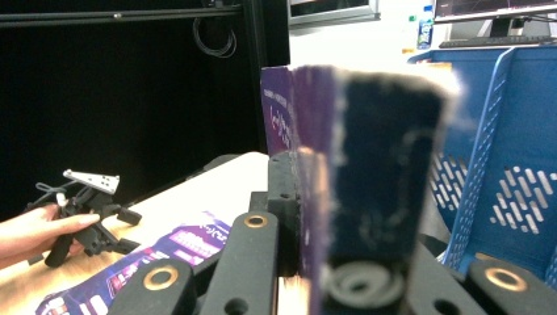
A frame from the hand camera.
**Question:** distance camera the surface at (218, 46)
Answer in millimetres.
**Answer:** Maybe 1673 mm.

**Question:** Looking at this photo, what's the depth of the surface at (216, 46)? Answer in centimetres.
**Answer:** The camera is 165.8 cm from the surface at (216, 46).

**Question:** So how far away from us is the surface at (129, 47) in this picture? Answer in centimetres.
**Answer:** Roughly 132.6 cm.

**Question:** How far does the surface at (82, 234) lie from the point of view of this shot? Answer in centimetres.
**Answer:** Maybe 42.8 cm.

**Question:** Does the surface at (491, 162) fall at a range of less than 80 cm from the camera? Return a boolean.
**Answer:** True

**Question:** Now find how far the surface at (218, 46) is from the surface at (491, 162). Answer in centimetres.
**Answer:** I'd say 159.7 cm.

